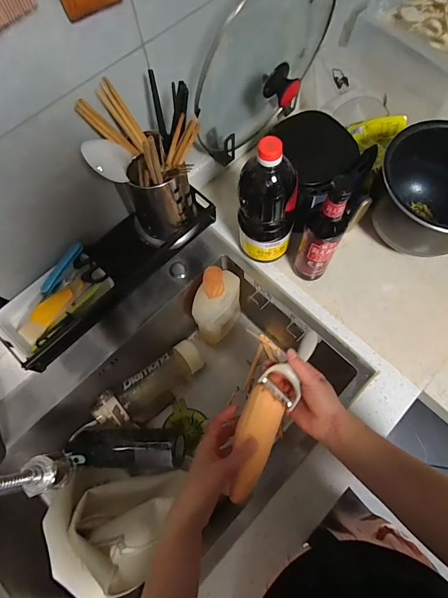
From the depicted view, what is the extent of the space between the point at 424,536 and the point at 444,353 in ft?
1.157

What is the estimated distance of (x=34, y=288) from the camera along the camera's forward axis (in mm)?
605

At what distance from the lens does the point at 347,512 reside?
1.840 ft

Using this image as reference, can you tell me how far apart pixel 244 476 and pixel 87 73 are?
1.727 feet

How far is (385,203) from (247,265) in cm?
27.9

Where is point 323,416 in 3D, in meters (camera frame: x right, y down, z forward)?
(0.129, 0.153, 0.427)

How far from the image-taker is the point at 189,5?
495 mm

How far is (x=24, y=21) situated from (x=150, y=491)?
73.9cm

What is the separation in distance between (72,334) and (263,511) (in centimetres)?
42.1

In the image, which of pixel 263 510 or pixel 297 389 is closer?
pixel 297 389

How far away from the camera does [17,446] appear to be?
0.638 m

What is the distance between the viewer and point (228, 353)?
2.854 ft

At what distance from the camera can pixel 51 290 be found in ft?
1.956

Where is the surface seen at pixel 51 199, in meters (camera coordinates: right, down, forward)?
(-0.248, -0.142, 0.530)

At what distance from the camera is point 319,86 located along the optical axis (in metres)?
0.723

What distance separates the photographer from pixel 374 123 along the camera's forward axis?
0.739 m

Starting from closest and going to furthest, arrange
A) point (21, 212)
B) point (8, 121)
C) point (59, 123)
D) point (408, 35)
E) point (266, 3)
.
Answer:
1. point (8, 121)
2. point (59, 123)
3. point (21, 212)
4. point (266, 3)
5. point (408, 35)

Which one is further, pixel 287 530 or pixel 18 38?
pixel 287 530

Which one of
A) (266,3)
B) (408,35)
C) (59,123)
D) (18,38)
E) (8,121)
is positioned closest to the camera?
(18,38)

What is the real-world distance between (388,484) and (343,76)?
2.437ft

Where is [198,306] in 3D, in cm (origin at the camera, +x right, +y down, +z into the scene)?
(-4.4, 1.6, 65.2)

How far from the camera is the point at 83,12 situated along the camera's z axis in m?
0.391

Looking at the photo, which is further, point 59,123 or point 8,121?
point 59,123
